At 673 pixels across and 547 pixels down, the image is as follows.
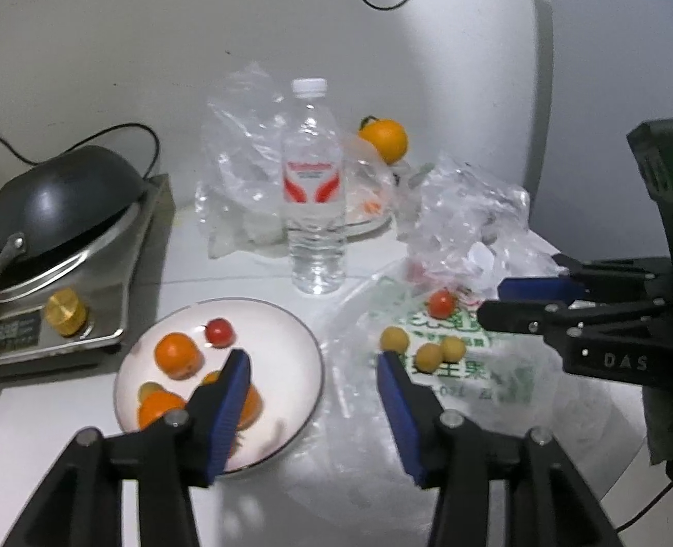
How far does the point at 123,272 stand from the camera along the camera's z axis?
0.255 meters

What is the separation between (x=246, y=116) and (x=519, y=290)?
1.069 ft

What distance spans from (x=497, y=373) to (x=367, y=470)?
153 millimetres

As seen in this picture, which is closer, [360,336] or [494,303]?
[494,303]

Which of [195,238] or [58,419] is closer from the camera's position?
[58,419]

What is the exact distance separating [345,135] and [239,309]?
10.59 inches

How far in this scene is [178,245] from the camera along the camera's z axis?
1.475ft

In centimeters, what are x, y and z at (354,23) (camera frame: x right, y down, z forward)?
(4.8, -50.2, 48.6)

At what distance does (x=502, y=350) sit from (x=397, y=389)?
0.243 metres

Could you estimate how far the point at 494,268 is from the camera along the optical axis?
1.062ft

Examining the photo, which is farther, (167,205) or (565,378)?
(167,205)

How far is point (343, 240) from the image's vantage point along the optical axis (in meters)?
0.337

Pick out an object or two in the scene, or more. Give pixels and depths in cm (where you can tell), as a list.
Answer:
- black wok (61, 205): 27.2 cm
- water bottle (314, 195)
- flat printed plastic bag (478, 380): 25.3 cm
- white plate (280, 354): 26.9 cm
- cherry tomato (442, 303): 31.1 cm

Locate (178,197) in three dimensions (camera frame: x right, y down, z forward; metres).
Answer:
(-0.321, -0.159, 0.576)

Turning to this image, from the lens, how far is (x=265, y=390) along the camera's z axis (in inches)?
9.44

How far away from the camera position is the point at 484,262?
33.0 cm

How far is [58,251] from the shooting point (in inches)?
10.34

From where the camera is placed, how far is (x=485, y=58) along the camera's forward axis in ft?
1.953
